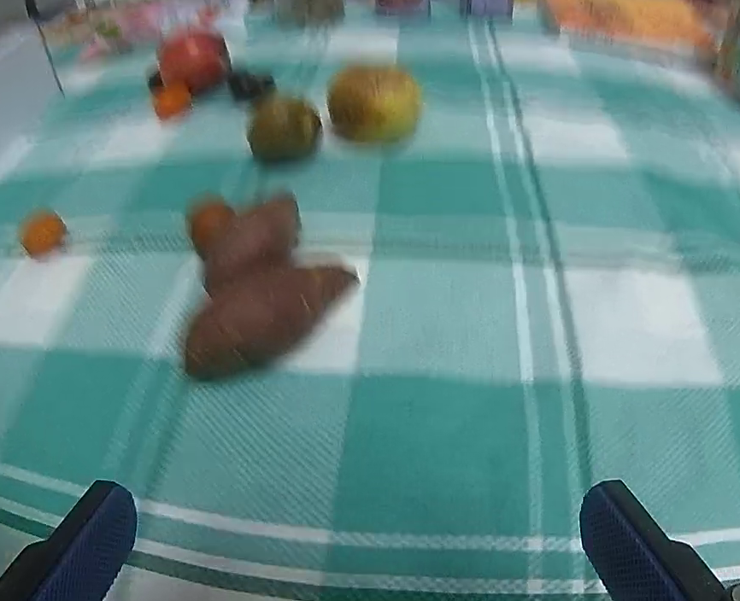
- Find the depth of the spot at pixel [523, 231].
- ~286 mm
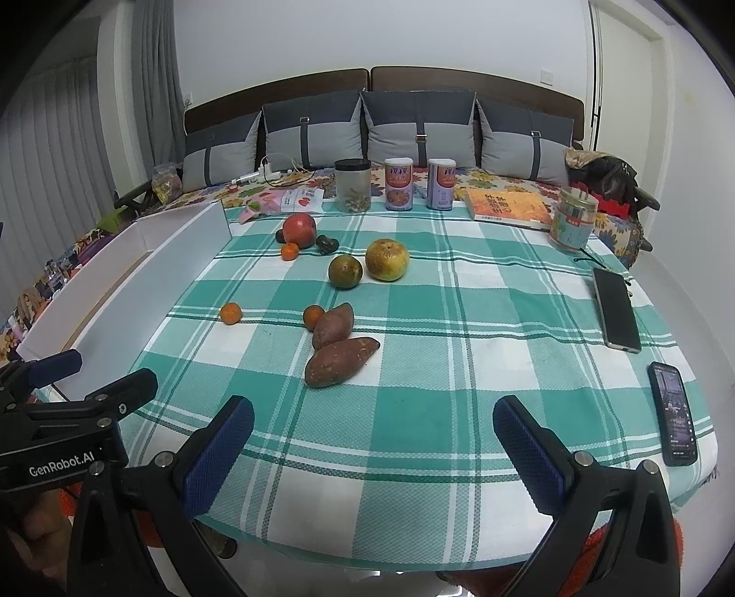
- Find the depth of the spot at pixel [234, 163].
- ~1284 mm
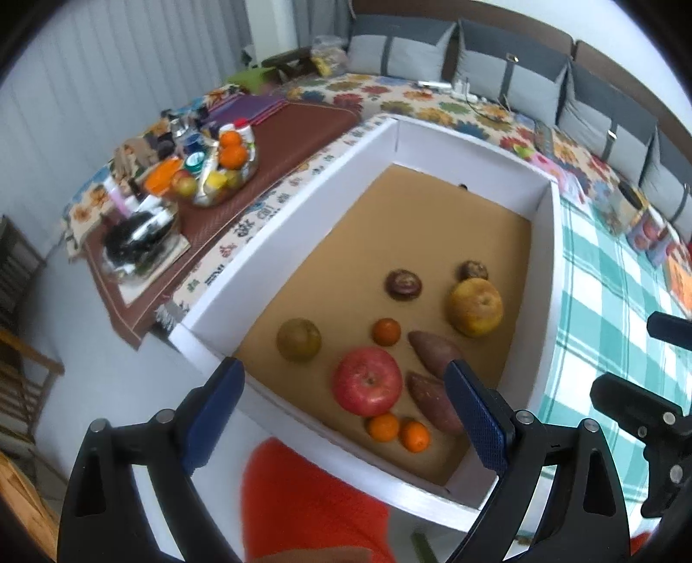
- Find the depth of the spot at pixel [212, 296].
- ~232 mm
